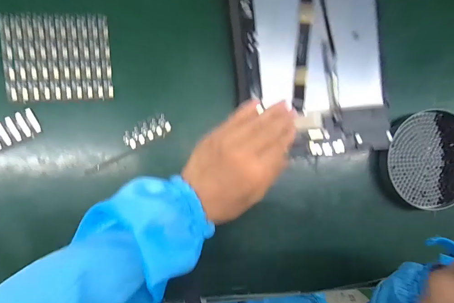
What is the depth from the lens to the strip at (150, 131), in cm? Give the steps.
Opposite edges: (123, 142), (169, 121)
Real span parallel to the image plane ≈ 5.3 cm
Span in pixels = sqrt((169 - 123)^2 + (142 - 121)^2) = 51 px
Focal length ≈ 280 px
Depth = focal length * real span / span in pixels = 280 * 5.3 / 51 = 29.1 cm
